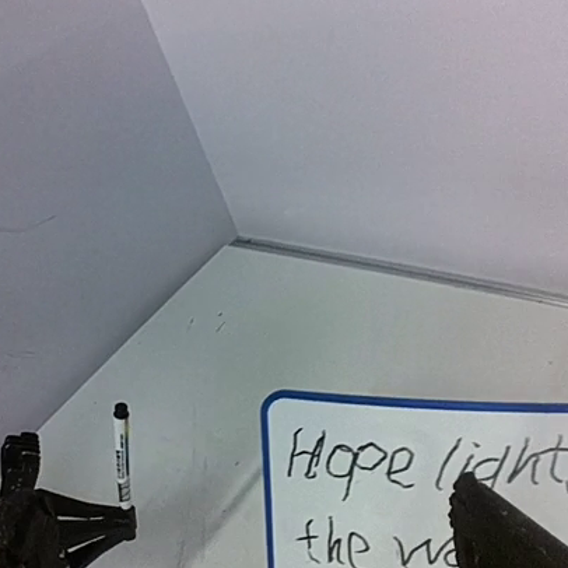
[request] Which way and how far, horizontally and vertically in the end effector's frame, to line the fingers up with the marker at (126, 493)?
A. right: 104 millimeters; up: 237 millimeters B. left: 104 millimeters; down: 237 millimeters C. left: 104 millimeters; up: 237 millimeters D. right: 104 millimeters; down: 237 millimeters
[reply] B.
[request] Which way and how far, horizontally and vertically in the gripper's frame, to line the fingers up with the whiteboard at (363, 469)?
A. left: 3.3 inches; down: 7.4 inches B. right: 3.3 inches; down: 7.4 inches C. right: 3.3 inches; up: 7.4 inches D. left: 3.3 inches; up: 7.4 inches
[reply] B.
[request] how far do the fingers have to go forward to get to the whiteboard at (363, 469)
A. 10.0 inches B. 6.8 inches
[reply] B.
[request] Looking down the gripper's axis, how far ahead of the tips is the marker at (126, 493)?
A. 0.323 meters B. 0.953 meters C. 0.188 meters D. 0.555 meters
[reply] C.
